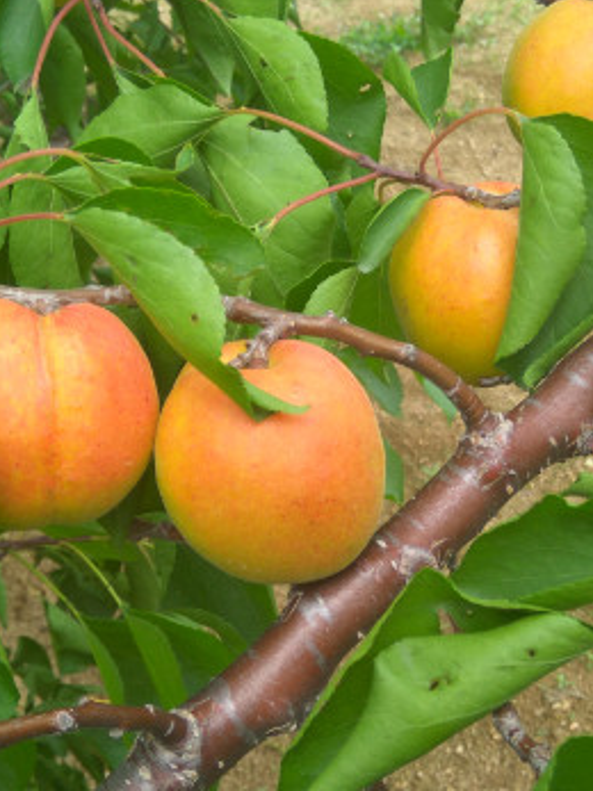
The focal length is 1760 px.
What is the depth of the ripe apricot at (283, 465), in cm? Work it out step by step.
Opposite edges: (283, 339), (283, 584)
Physical size ≈ 5.3 cm
Size in the image = 584 - 339 = 245 px
Distance = focal length × physical size / size in the image = 1760 × 5.3 / 245 = 38.1 cm
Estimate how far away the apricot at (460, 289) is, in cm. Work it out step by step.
Opposite edges: (459, 197), (459, 376)
Physical size ≈ 4.5 cm
Size in the image = 376 - 197 = 179 px
Distance = focal length × physical size / size in the image = 1760 × 4.5 / 179 = 44.2 cm
